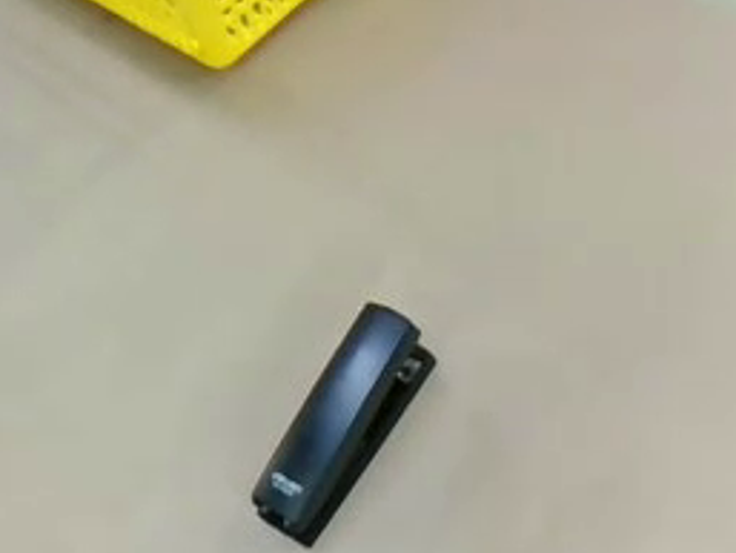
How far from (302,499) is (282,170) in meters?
0.225

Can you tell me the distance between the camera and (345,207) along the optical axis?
1.987 feet

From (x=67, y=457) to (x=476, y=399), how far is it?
222 millimetres

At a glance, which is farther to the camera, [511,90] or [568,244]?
[511,90]

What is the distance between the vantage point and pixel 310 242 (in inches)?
23.47

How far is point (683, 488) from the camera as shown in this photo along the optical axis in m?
0.494

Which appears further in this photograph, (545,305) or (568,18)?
(568,18)

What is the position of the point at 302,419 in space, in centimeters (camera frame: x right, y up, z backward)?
(-3.1, -6.8, -49.2)

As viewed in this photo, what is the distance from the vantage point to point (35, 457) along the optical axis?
1.789 ft

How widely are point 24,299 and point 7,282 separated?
20mm

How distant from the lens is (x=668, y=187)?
1.913ft

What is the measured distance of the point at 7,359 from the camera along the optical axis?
0.580 metres

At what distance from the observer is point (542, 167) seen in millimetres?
601

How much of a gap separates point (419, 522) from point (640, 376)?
137 mm

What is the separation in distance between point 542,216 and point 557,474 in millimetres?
152

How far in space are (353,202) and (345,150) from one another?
0.039 meters

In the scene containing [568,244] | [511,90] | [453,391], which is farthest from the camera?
[511,90]

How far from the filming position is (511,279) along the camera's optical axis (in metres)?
0.566

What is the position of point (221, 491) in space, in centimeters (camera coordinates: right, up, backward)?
(-7.3, -11.1, -52.2)

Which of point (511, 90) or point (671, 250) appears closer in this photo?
point (671, 250)

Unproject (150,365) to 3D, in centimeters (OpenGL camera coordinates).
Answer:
(-12.0, -5.0, -56.6)

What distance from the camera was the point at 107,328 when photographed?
1.911 ft

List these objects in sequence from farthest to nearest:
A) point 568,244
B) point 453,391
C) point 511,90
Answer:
point 511,90 > point 568,244 > point 453,391
